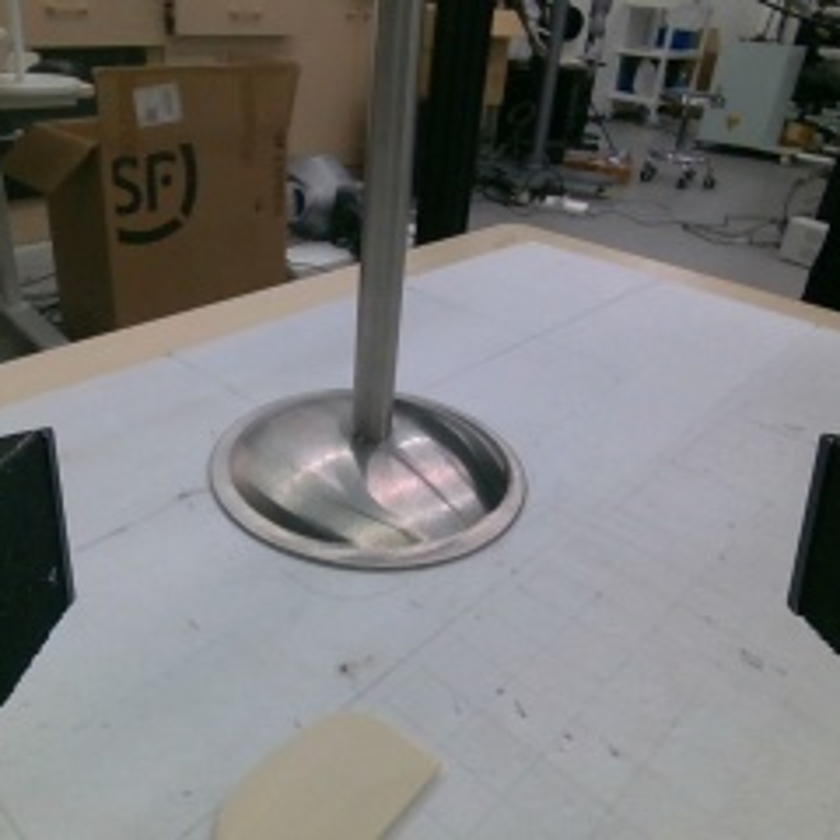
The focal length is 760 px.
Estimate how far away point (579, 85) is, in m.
4.010
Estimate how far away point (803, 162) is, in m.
4.632
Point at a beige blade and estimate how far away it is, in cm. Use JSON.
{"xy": [330, 782], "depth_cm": 22.2}
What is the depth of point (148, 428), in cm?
38.8
